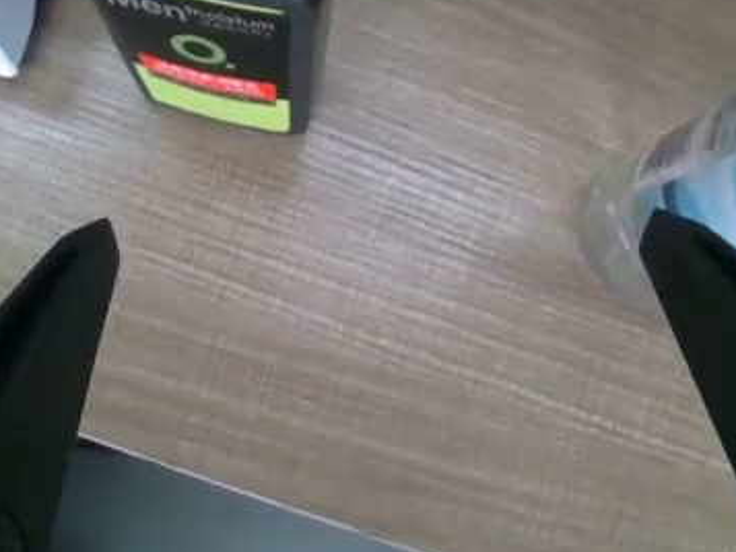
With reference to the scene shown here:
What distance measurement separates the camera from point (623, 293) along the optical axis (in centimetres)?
25.3

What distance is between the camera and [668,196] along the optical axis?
202 mm

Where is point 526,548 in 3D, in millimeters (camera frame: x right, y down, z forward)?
(58, 100, 249)

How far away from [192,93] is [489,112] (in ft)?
0.37

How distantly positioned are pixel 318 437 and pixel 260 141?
0.11m

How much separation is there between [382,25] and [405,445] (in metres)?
0.16

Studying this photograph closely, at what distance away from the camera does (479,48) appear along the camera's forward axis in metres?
0.26

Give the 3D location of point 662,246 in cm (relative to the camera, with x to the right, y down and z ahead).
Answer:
(5.0, -0.5, 11.8)

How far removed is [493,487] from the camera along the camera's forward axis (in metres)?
0.25

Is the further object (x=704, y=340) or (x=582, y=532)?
(x=582, y=532)

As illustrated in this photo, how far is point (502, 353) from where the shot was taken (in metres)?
0.25

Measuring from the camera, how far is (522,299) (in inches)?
10.07

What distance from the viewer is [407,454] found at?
245mm

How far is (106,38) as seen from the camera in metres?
0.24

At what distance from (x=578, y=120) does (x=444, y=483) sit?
5.77 inches

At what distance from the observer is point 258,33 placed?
0.17m

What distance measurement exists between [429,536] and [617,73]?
19.0 centimetres

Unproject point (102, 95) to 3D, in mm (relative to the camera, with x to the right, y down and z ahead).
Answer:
(-97, -66, 239)

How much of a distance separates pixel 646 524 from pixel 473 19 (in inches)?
7.93

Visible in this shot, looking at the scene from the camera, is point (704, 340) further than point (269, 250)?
No
